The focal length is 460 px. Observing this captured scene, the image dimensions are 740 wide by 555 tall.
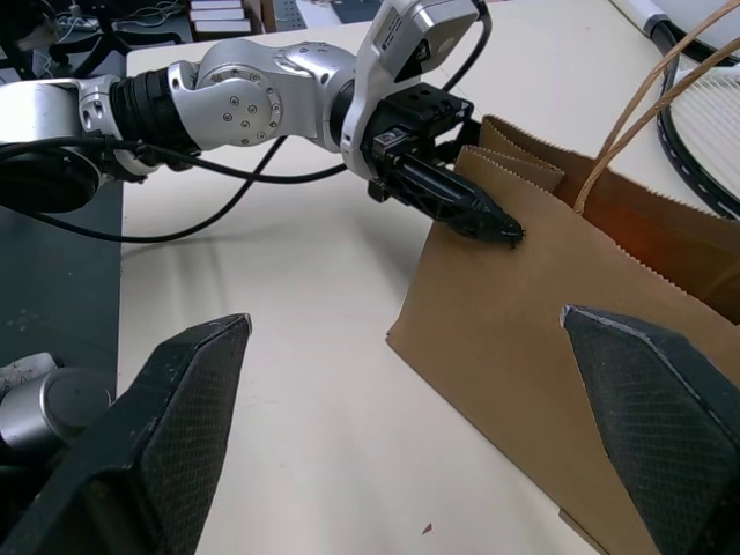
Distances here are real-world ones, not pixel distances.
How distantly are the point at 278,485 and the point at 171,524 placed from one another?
24.0 cm

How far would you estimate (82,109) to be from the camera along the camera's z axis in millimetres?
286

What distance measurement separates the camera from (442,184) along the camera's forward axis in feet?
0.768

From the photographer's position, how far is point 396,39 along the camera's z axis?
0.225 meters

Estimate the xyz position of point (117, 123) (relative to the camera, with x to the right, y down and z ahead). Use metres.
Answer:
(-0.157, -0.098, 0.287)

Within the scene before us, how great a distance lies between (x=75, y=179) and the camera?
0.283m

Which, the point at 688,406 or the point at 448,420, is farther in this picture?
the point at 448,420

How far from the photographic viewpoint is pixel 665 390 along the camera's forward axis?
0.068m

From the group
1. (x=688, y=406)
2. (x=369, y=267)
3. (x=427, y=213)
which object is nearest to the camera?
(x=688, y=406)

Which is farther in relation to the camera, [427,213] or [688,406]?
[427,213]

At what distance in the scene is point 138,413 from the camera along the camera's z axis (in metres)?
0.061

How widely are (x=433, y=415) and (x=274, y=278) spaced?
164 millimetres

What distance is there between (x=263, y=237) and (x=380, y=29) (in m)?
0.211

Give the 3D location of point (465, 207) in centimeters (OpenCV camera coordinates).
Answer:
(4.9, -3.4, 22.2)

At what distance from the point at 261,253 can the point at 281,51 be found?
15.9 centimetres

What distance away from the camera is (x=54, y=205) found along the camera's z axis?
294 millimetres

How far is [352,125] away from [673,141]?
0.394 metres

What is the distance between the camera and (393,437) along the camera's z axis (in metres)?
0.301

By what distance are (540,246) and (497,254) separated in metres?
0.025

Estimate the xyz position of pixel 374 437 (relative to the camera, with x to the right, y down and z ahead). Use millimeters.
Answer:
(6, 106, 301)

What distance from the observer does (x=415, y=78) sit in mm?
263

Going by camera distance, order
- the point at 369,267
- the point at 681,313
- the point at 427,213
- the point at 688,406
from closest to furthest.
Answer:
the point at 688,406 → the point at 681,313 → the point at 427,213 → the point at 369,267

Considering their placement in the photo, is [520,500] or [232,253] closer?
[520,500]
